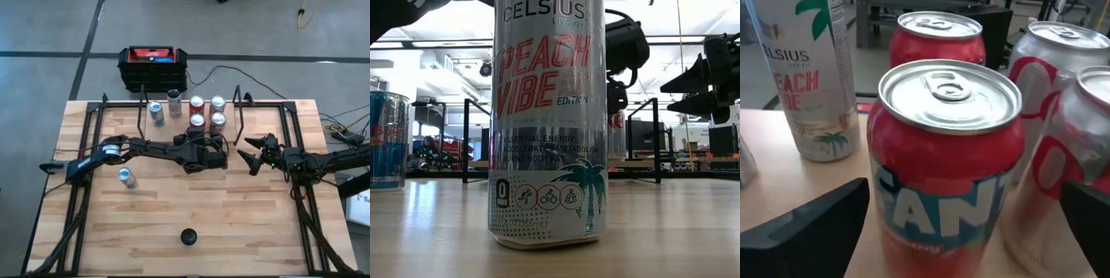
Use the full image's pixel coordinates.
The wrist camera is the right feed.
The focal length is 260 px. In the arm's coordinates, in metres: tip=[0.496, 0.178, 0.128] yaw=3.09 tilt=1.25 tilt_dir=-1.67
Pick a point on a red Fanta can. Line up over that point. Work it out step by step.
Red Fanta can: at (944, 166)
Where the gripper would land: (966, 190)
Gap right in the image ≈ -0.013 m
Gap up in the image ≈ -0.012 m, after correcting for the viewing angle (in raw pixels, the point is above the landing spot)
Image right, in the arm's axes = (cos(yaw), sin(yaw)) = (cos(3.09), sin(3.09)) = (-0.999, 0.052)
Image up, in the arm's axes = (-sin(yaw), cos(yaw)) = (-0.052, -0.999)
Move = gap right × image right + gap up × image up = -0.013 × (-0.999, 0.052) + (-0.012) × (-0.052, -0.999) = (0.014, 0.011) m
Target = tip + move = (0.496, 0.178) + (0.014, 0.011) = (0.510, 0.189) m
Length of the move = √(0.014² + 0.011²) = 0.018 m
Lined up already (within 0.02 m)? 0.018 < 0.02, so yes
